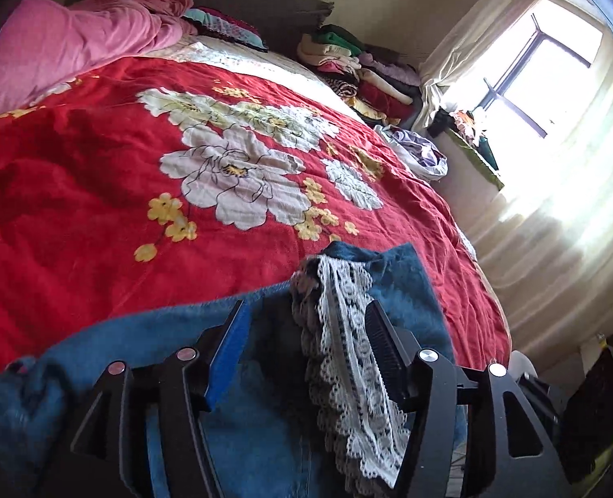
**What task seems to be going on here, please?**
It looks like clothes are being handled on a bed, perhaps to be folded or tidied.

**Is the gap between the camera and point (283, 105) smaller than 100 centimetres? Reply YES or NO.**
YES

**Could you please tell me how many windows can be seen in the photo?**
There is one window in view.

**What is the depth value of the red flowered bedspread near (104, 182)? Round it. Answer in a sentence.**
Measured from the camera, the red flowered bedspread near (104, 182) is 15 centimetres away.

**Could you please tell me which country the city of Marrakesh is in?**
Marrakesh is in Morocco.

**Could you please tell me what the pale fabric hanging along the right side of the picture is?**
It is a pale curtain hanging beside the window.

